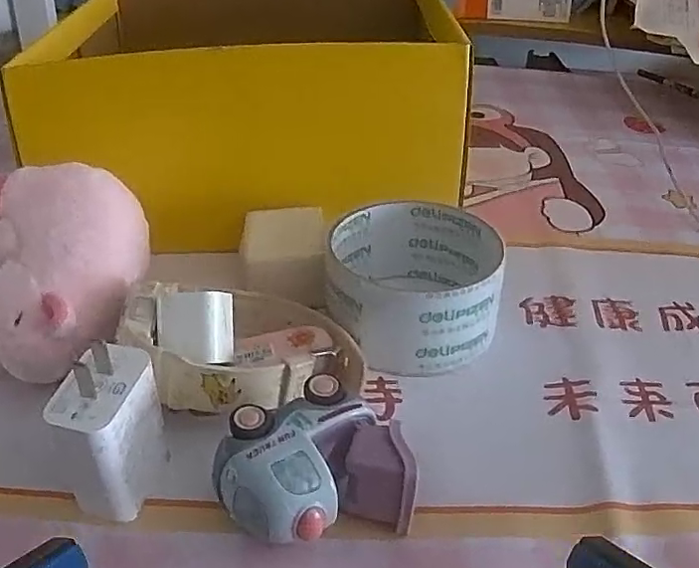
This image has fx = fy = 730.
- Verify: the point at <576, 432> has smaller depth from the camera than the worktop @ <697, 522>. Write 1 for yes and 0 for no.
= 0
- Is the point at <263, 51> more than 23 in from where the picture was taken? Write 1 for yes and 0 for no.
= 0
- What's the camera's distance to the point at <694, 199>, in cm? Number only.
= 47.4
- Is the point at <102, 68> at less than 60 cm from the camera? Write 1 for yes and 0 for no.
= 1
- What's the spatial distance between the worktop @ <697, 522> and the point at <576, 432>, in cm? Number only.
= 6.4
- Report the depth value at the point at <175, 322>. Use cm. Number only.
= 28.3
